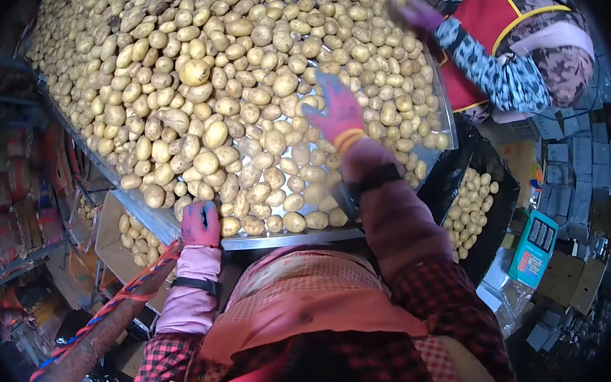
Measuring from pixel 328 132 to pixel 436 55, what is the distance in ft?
1.463

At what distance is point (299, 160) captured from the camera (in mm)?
493

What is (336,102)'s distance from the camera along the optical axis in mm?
377

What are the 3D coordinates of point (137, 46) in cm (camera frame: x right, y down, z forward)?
(-32.3, -28.2, 26.0)

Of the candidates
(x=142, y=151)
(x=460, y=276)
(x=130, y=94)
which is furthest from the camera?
(x=142, y=151)

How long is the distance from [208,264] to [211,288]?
5.1cm

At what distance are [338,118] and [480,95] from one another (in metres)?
0.440

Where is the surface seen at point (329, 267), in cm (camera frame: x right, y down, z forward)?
(4.6, 14.3, 39.5)

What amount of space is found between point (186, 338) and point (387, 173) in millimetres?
416

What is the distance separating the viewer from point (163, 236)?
455 millimetres

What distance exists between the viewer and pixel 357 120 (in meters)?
0.390

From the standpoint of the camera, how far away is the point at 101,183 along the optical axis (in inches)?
25.27

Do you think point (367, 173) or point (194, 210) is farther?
point (194, 210)

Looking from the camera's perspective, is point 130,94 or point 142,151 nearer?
point 130,94

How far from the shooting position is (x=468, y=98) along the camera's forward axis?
45.8 centimetres

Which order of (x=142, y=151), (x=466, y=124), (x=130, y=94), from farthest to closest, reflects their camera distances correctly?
(x=466, y=124) → (x=142, y=151) → (x=130, y=94)

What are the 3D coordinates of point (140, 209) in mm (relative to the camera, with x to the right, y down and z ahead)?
(-408, 44, 435)

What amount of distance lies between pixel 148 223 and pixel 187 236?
0.502 feet

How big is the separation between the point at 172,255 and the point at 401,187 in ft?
1.450

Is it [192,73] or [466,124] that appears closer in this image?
[192,73]

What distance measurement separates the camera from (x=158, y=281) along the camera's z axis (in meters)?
0.295

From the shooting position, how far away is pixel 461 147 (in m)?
0.518

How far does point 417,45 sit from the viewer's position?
44.6 centimetres
